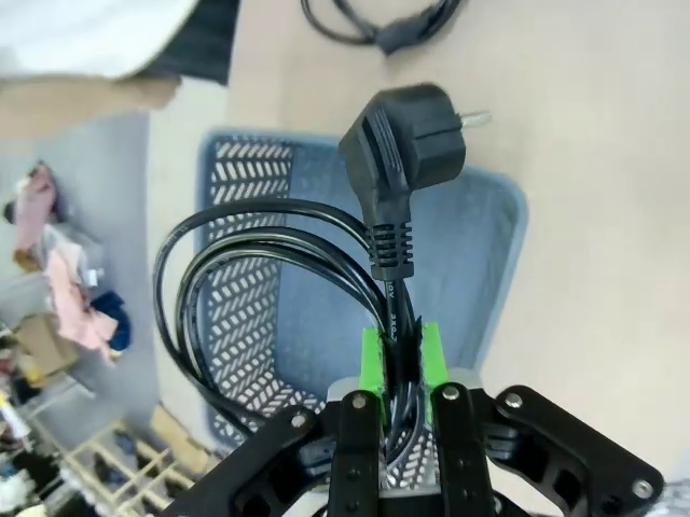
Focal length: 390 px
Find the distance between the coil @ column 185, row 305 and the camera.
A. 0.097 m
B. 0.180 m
B.
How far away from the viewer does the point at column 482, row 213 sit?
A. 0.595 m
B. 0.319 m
B.
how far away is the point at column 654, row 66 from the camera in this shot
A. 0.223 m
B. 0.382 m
A.
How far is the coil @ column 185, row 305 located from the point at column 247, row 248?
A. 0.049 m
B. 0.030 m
A.
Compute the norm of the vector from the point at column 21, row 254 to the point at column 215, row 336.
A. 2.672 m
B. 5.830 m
A.
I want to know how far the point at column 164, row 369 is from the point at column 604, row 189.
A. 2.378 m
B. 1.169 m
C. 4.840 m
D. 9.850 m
A.
